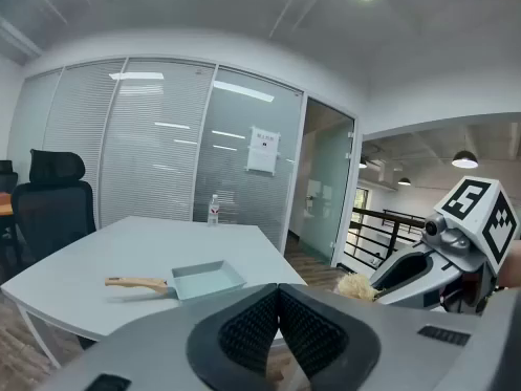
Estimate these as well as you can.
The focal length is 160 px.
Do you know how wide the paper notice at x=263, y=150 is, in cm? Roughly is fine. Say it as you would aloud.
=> Thirty-one centimetres
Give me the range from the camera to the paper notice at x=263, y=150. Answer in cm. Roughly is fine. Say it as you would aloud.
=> One hundred fifty-nine centimetres
